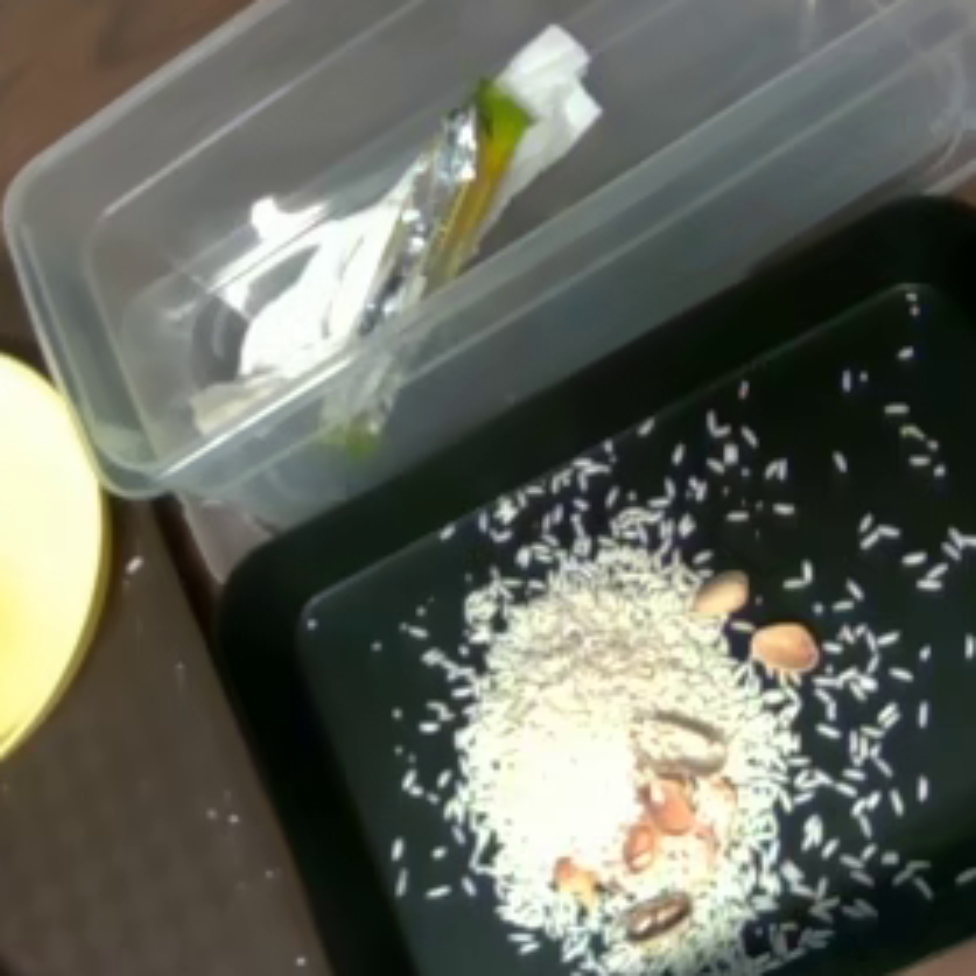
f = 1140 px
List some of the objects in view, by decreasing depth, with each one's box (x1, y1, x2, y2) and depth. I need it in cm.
crumpled plastic wrapper: [192, 28, 602, 448], 39.8 cm
brown nut: [693, 570, 749, 619], 35.2 cm
brown nut: [752, 623, 819, 679], 34.2 cm
brown nut: [644, 777, 696, 836], 33.9 cm
brown nut: [626, 892, 693, 941], 33.1 cm

